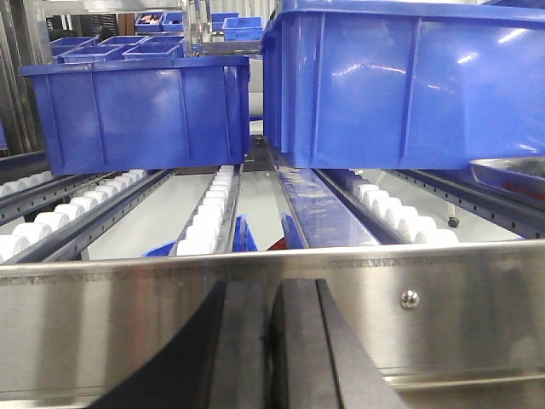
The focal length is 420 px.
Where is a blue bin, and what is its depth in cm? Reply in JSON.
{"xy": [145, 114], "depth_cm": 66.6}
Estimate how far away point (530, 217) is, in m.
0.370
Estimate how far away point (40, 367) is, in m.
0.211
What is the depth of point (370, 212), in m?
0.383
